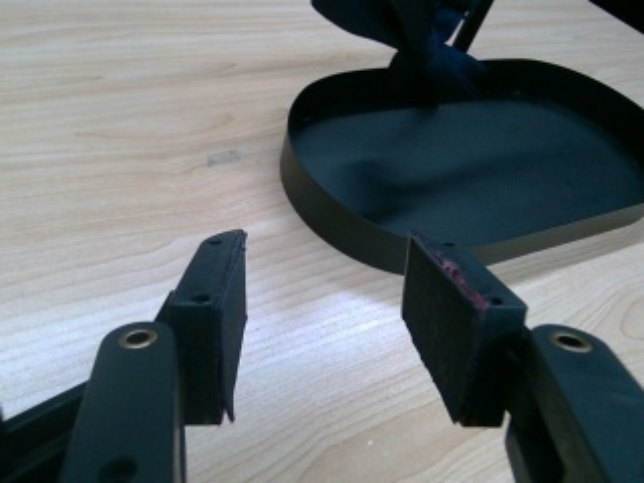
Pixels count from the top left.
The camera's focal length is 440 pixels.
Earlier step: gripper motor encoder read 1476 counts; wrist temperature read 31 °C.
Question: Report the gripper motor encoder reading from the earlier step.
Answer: The gripper motor encoder read 1476 counts.

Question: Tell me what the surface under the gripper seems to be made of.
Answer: It seems to be made of light wood or a wood-look laminate.

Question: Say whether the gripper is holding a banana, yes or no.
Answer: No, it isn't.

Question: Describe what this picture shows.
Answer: Two dark gripper jaws are held open above a light wood-grain surface, with a black, rounded, shallow tray-like object beyond them.

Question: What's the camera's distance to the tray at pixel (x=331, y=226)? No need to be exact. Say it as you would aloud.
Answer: Twenty-three centimetres.

